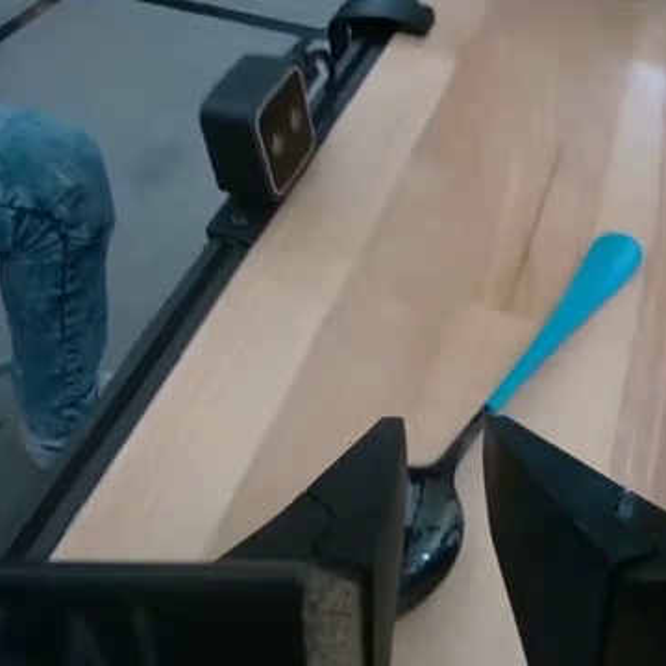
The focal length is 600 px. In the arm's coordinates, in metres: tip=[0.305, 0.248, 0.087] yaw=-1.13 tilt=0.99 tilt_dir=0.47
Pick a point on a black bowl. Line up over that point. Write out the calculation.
Black bowl: at (433, 528)
Spot straight below the gripper: (433, 554)
Offset right in the picture ≈ 0.000 m
Offset up in the picture ≈ 0.008 m
Picture right, in the arm's axes = (cos(yaw), sin(yaw)) = (cos(-1.13), sin(-1.13)) = (0.427, -0.904)
Picture up, in the arm's axes = (-sin(yaw), cos(yaw)) = (0.904, 0.427)
Move = offset right × picture right + offset up × picture up = 0.000 × (0.427, -0.904) + 0.008 × (0.904, 0.427) = (0.007, 0.003) m
Goal = tip + move = (0.305, 0.248) + (0.007, 0.003) = (0.312, 0.251) m
Distance to move = √(0.007² + 0.003²) = 0.008 m
Lined up already (within 0.02 m)? 0.008 < 0.02, so yes
